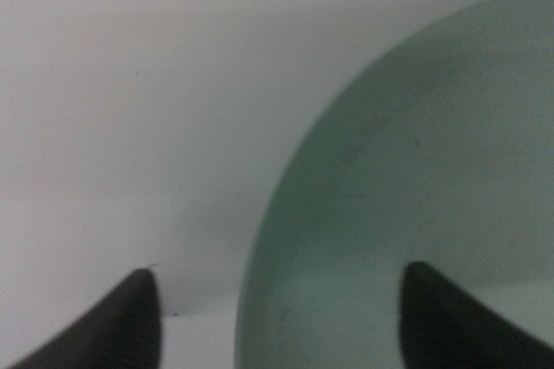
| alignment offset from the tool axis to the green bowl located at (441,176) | right 5 cm; up 2 cm |
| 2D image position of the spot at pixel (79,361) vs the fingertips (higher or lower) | lower |
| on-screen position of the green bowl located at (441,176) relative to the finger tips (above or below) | above |
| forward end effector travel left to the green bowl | 3 cm |
